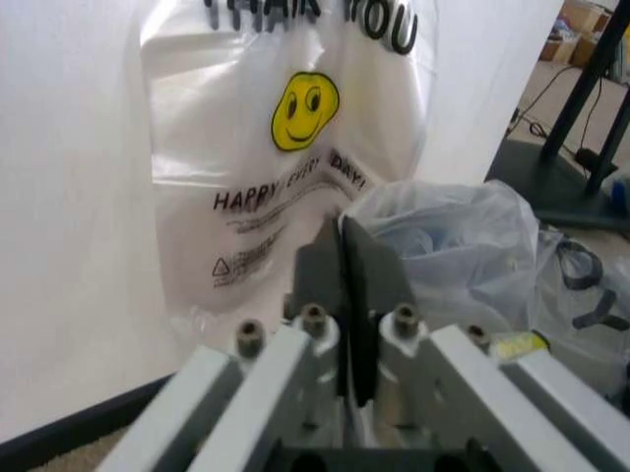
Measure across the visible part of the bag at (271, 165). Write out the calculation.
Actual size ~ 25.7 cm
Opposite edges: (153, 165), (415, 165)
Size in the image = 415 - 153 = 262 px
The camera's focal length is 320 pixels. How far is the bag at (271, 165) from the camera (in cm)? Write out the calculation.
Depth = focal length * actual size / size in the image = 320 * 25.7 / 262 = 31.4 cm
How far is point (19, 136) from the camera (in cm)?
24.3
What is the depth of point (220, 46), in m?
0.25
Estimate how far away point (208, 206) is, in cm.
30.0
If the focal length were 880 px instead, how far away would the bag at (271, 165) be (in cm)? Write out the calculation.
Depth = focal length * actual size / size in the image = 880 * 25.7 / 262 = 86.3 cm
